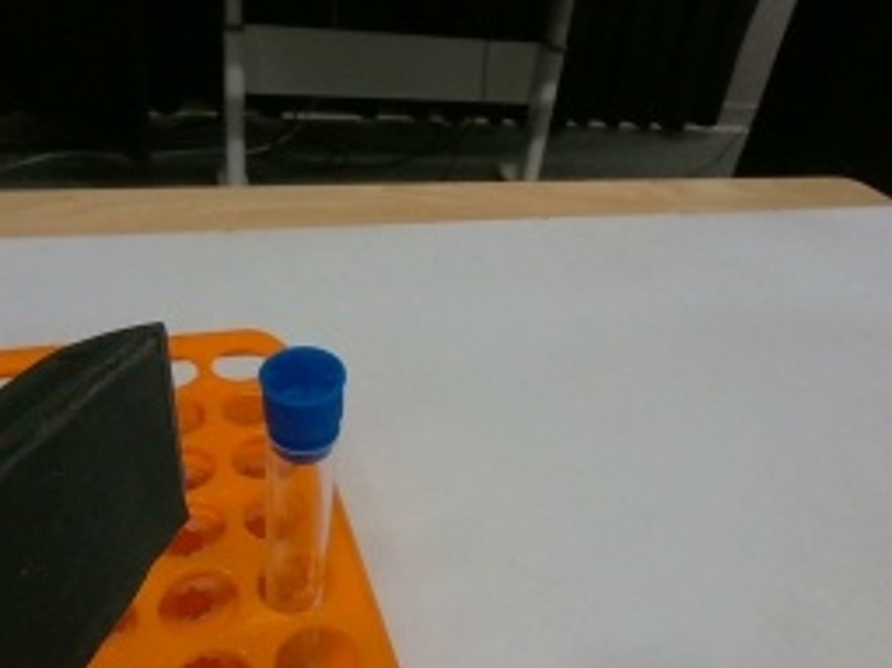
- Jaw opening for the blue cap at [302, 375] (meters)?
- 0.014 m
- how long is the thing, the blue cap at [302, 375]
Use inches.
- 0.8 in
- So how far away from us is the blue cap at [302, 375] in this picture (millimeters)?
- 148 mm
